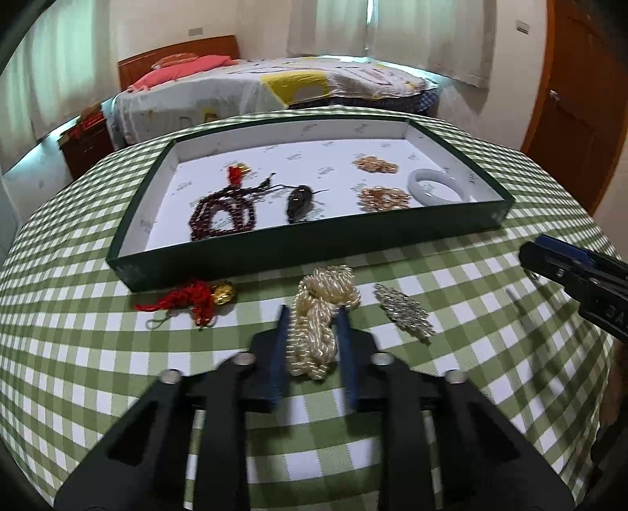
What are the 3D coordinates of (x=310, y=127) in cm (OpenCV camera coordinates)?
(-0.5, -16.3, 28.6)

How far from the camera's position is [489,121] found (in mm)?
1135

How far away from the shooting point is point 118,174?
0.881 feet

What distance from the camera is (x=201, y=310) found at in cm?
12.4

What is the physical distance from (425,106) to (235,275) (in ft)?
5.071

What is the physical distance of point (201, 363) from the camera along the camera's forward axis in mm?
110

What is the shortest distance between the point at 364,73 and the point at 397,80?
266 millimetres

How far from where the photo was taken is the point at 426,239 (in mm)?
172

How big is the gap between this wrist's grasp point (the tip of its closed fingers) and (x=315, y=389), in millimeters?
41

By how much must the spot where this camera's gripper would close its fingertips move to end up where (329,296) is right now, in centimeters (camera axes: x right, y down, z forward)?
(0.8, -1.1, 0.1)

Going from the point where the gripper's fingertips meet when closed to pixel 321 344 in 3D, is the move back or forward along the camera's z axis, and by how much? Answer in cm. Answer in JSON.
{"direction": "back", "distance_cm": 1.8}

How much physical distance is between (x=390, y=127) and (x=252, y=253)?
11.41 inches

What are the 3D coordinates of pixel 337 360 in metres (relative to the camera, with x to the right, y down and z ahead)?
(0.012, 0.054, 0.114)

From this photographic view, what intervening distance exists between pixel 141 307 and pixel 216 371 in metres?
0.097

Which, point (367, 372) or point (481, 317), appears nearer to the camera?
point (367, 372)

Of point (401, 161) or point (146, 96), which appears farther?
point (146, 96)

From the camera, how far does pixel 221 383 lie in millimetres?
64

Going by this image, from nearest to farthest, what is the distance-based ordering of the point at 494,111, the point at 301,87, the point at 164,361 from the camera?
1. the point at 164,361
2. the point at 301,87
3. the point at 494,111

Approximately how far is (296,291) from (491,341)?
131mm

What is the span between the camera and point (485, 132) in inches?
47.49

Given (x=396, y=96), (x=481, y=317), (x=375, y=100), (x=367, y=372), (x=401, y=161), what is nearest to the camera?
(x=367, y=372)

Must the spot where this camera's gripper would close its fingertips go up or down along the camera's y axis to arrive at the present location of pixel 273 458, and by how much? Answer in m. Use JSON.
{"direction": "down", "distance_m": 0.058}

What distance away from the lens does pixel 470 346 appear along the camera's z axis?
11.5cm

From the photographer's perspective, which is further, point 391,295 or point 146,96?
point 146,96

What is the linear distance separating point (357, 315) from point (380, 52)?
1.913 metres

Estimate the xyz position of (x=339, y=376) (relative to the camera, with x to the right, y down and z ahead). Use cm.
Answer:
(1.2, 6.1, 10.9)

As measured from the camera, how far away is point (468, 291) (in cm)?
14.2
